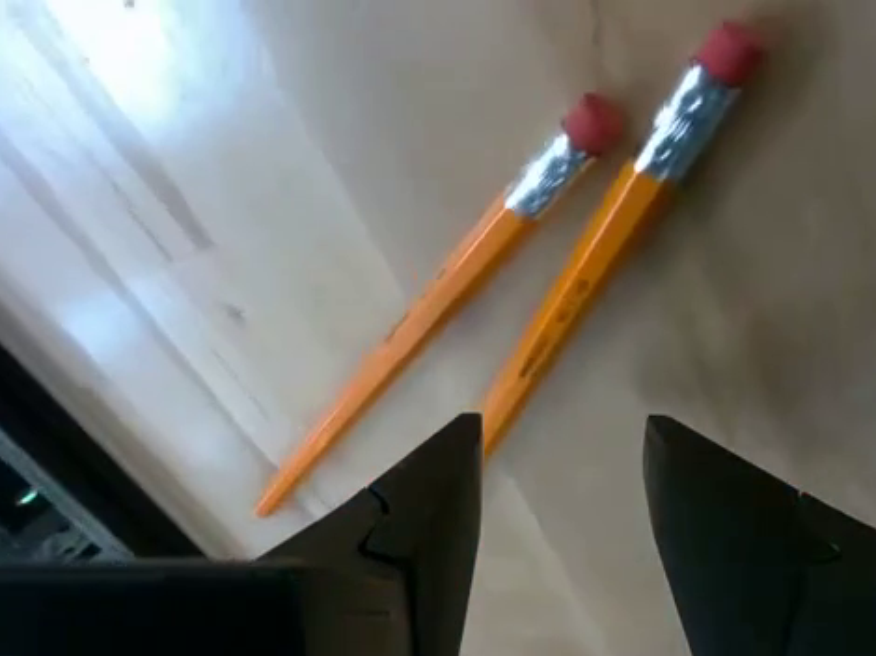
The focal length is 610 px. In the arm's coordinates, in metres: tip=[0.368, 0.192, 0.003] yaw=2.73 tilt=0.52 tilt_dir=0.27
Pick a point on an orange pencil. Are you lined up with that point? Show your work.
Orange pencil: at (703, 95)
Spot straight below the gripper: (597, 400)
Offset right in the image ≈ 0.011 m
Offset up in the image ≈ 0.060 m
Image right, in the arm's axes = (cos(yaw), sin(yaw)) = (cos(2.73), sin(2.73)) = (-0.916, 0.400)
Image up, in the arm's axes = (-sin(yaw), cos(yaw)) = (-0.400, -0.916)
Move = offset right · image right + offset up · image up = 0.011 · (-0.916, 0.400) + 0.060 · (-0.400, -0.916) = (-0.034, -0.051) m
Target = tip + move = (0.368, 0.192) + (-0.034, -0.051) = (0.334, 0.141) m
Length of the move = √((-0.034)² + (-0.051)²) = 0.061 m
Lined up (within 0.02 m)? 0.061 ≥ 0.02, so no
